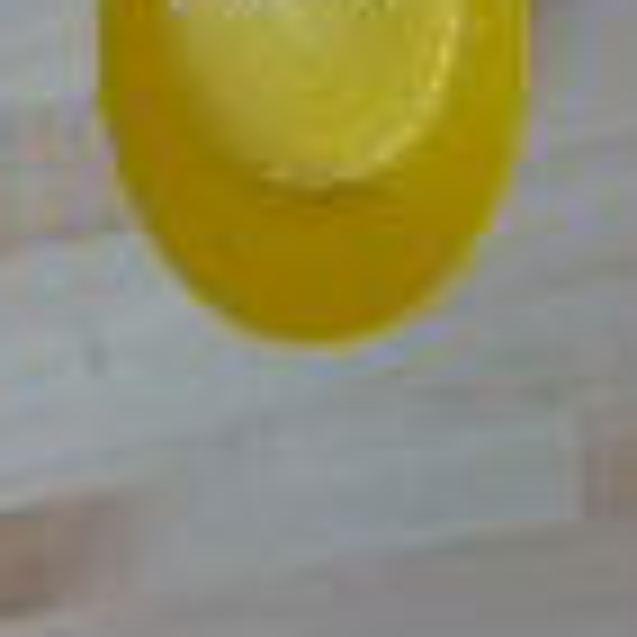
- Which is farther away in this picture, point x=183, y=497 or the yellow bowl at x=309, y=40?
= point x=183, y=497
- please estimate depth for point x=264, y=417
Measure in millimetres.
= 390
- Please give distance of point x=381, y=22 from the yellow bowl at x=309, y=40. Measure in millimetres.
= 23
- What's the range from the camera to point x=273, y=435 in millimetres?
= 393
